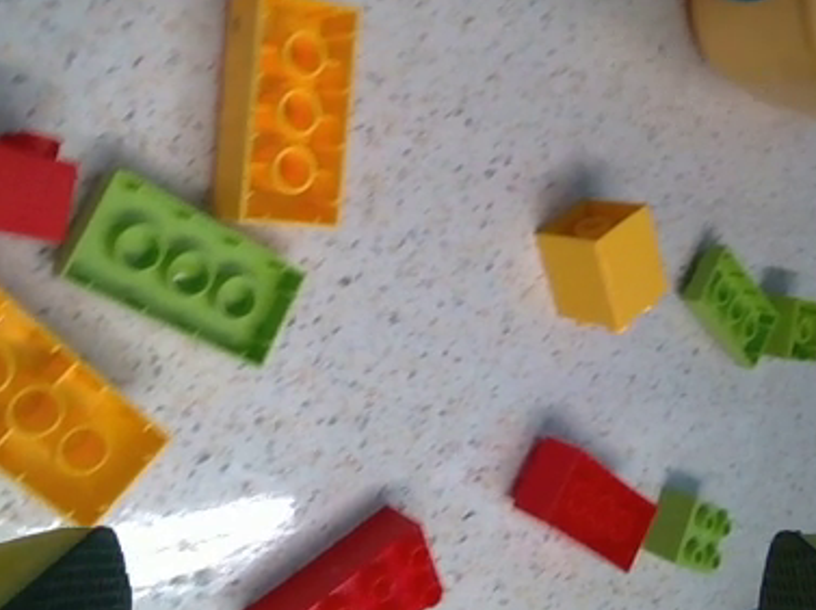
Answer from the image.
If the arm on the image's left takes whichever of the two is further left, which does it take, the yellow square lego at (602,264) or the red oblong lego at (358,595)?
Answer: the red oblong lego
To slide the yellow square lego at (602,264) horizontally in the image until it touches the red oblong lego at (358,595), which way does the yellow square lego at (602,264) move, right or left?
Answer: left
